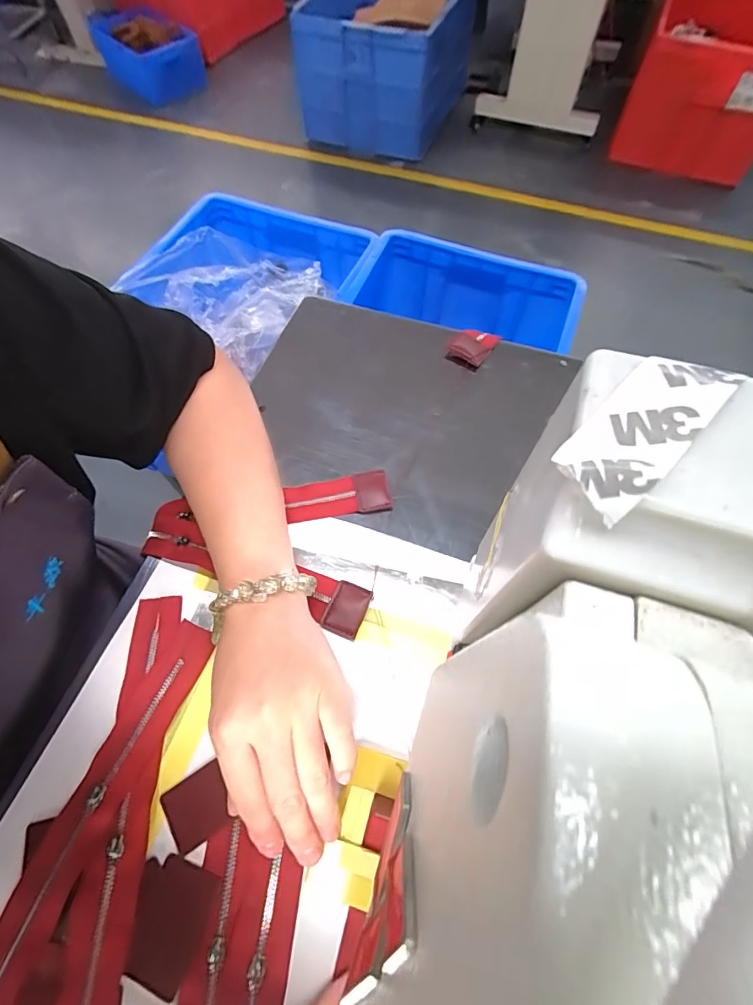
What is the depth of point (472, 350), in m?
0.408
